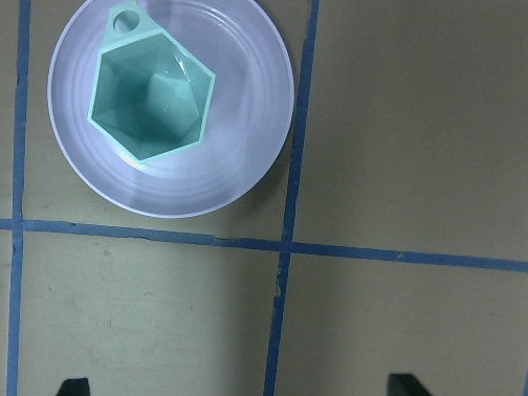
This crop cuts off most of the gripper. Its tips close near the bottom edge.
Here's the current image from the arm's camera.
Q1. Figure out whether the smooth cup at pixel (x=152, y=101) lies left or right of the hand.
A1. Left

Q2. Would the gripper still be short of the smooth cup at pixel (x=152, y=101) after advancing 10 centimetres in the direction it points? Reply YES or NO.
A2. YES

